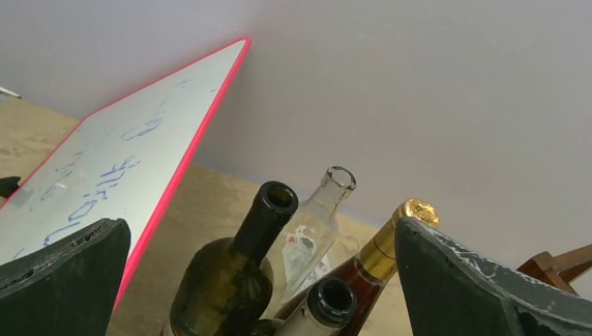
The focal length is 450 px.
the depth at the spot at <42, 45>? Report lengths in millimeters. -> approx. 600 mm
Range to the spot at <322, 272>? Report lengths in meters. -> approx. 0.649 m
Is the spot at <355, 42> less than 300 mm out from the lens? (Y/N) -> N
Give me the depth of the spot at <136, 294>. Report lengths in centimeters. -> approx. 52.1 cm
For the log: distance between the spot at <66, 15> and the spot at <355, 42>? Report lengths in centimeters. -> approx. 37.9 cm
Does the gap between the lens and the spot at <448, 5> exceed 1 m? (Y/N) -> N
